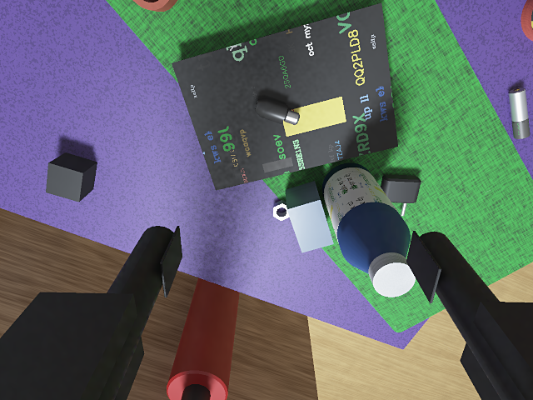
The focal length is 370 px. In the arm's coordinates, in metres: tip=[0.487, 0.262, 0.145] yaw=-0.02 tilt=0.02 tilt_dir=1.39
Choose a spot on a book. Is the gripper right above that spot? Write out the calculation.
Book: pixel (301, 77)
Going straight down, the gripper lands at: (279, 113)
Gap right in the image: about 0.019 m
Gap up in the image: about 0.029 m
Image right, in the arm's axes = (cos(yaw), sin(yaw)) = (cos(-0.02), sin(-0.02)) = (1.000, -0.020)
Image up, in the arm's axes = (-sin(yaw), cos(yaw)) = (0.020, 1.000)
Move = gap right * image right + gap up * image up = 0.019 * (1.000, -0.020) + 0.029 * (0.020, 1.000) = (0.020, 0.029) m
New position = tip + move = (0.487, 0.262) + (0.020, 0.029) = (0.507, 0.291) m
Distance to move = sqrt(0.020^2 + 0.029^2) = 0.035 m
Lined up (within 0.02 m)? 0.035 >= 0.02, so no
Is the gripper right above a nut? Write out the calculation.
Nut: pixel (280, 215)
Going straight down, the gripper lands at: (279, 113)
Gap right in the image: about 0.005 m
Gap up in the image: about -0.125 m
Image right, in the arm's axes = (cos(yaw), sin(yaw)) = (cos(-0.02), sin(-0.02)) = (1.000, -0.020)
Image up, in the arm's axes = (-sin(yaw), cos(yaw)) = (0.020, 1.000)
Move = gap right * image right + gap up * image up = 0.005 * (1.000, -0.020) + (-0.125) * (0.020, 1.000) = (0.003, -0.125) m
New position = tip + move = (0.487, 0.262) + (0.003, -0.125) = (0.490, 0.137) m
Distance to move = sqrt(0.003^2 + (-0.125)^2) = 0.125 m
Lined up (within 0.02 m)? 0.125 >= 0.02, so no
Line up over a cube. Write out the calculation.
Cube: pixel (71, 177)
Going straight down, the gripper lands at: (279, 113)
Gap right in the image: about -0.213 m
Gap up in the image: about -0.071 m
Image right, in the arm's axes = (cos(yaw), sin(yaw)) = (cos(-0.02), sin(-0.02)) = (1.000, -0.020)
Image up, in the arm's axes = (-sin(yaw), cos(yaw)) = (0.020, 1.000)
Move = gap right * image right + gap up * image up = -0.213 * (1.000, -0.020) + (-0.071) * (0.020, 1.000) = (-0.214, -0.067) m
New position = tip + move = (0.487, 0.262) + (-0.214, -0.067) = (0.273, 0.195) m
Distance to move = sqrt((-0.214)^2 + (-0.067)^2) = 0.224 m
Lined up already (within 0.02 m)? 0.224 >= 0.02, so no
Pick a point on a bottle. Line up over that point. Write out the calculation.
Bottle: pixel (369, 228)
Going straight down, the gripper lands at: (279, 113)
Gap right in the image: about 0.070 m
Gap up in the image: about -0.071 m
Image right, in the arm's axes = (cos(yaw), sin(yaw)) = (cos(-0.02), sin(-0.02)) = (1.000, -0.020)
Image up, in the arm's axes = (-sin(yaw), cos(yaw)) = (0.020, 1.000)
Move = gap right * image right + gap up * image up = 0.070 * (1.000, -0.020) + (-0.071) * (0.020, 1.000) = (0.069, -0.072) m
New position = tip + move = (0.487, 0.262) + (0.069, -0.072) = (0.556, 0.190) m
Distance to move = sqrt(0.069^2 + (-0.072)^2) = 0.100 m
Lined up already (within 0.02 m)? 0.100 >= 0.02, so no
